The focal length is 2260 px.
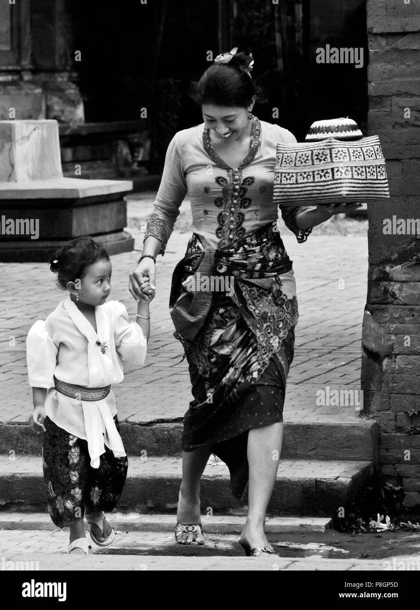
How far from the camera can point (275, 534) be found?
998 cm

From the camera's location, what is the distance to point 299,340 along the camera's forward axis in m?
15.1

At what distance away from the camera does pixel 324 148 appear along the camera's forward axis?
8.28 meters

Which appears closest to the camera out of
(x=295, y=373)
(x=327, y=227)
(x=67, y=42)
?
(x=295, y=373)

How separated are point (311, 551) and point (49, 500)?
1.29m

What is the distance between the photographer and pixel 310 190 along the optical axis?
8.20 metres

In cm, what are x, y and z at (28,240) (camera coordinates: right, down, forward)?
(-186, -67, 2322)

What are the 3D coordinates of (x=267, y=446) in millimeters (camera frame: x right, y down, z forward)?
(221, 540, 8609)

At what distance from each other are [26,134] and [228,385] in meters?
15.7

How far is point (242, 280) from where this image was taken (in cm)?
870

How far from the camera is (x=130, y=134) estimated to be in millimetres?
37781

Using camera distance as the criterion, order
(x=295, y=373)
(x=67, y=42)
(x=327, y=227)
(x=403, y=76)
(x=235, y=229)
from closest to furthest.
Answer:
(x=235, y=229) < (x=403, y=76) < (x=295, y=373) < (x=327, y=227) < (x=67, y=42)

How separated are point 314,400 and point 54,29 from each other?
73.6 ft

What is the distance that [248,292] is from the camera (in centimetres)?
869

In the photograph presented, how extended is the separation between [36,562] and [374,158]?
82.1 inches

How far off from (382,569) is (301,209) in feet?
6.57

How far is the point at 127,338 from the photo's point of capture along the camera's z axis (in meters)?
8.79

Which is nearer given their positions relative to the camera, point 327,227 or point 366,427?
point 366,427

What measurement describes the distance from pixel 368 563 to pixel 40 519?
3.14 metres

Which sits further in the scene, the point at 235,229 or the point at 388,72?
the point at 388,72

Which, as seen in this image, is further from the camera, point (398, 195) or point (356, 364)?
point (356, 364)

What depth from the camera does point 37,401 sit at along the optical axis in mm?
8469
